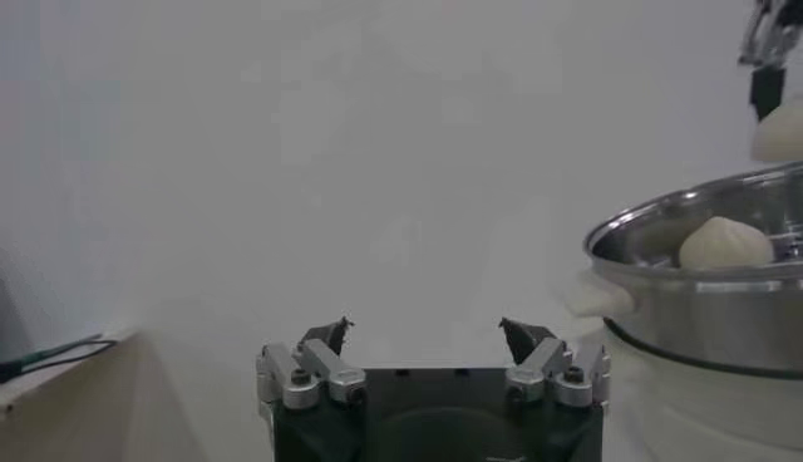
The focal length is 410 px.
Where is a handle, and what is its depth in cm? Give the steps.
Location: (592, 298)
Edge pixels: (569, 285), (620, 313)
Size in pixels = √((620 - 569)² + (313 - 285)²) = 58 px
True size ≈ 4.6 cm
Distance = focal length × true size / size in pixels = 410 × 4.6 / 58 = 32.5 cm
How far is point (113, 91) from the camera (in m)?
0.60
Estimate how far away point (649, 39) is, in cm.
59.6
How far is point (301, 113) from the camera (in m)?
0.62
